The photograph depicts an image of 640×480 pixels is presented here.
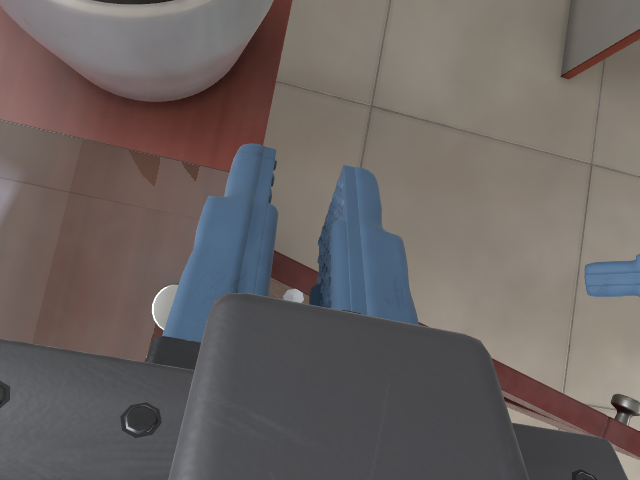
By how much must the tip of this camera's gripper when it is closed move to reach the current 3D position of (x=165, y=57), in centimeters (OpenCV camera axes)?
(-6.3, -6.9, 8.3)

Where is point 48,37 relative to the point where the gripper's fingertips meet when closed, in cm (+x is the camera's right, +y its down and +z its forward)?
(-11.2, -7.5, 7.5)

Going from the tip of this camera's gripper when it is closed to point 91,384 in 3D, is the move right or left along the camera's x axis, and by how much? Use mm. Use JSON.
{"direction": "left", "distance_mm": 23}

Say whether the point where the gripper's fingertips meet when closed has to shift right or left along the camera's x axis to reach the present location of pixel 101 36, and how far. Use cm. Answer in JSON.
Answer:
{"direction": "left", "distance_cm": 8.3}

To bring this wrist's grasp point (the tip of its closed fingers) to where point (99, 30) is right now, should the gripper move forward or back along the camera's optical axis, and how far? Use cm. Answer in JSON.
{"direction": "forward", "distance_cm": 5.5}

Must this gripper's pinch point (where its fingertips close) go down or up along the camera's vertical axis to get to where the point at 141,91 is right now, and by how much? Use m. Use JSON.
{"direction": "up", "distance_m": 0.069}

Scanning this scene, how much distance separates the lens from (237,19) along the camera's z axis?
239 millimetres

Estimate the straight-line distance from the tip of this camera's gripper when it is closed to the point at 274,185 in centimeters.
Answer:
105.5

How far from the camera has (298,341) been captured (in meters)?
0.052

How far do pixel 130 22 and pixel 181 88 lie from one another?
0.094m

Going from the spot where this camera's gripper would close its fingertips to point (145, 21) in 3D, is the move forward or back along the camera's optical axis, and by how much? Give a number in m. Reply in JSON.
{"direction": "forward", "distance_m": 0.050}

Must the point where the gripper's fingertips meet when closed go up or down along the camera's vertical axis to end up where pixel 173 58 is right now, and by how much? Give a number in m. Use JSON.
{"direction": "up", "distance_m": 0.070}

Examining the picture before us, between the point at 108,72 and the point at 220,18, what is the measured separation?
0.067 metres

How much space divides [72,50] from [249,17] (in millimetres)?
80

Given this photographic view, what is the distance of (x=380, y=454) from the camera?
0.148 feet

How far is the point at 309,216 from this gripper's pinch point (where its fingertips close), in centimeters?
105.6

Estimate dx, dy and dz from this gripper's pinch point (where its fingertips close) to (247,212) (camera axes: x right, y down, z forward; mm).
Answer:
(-10, 7, -38)

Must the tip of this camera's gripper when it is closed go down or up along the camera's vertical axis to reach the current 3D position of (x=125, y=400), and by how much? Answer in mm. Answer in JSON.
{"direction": "down", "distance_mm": 33}

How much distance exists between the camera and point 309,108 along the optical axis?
1.235m

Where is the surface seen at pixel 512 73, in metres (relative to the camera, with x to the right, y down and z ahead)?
(0.488, -0.422, 1.354)
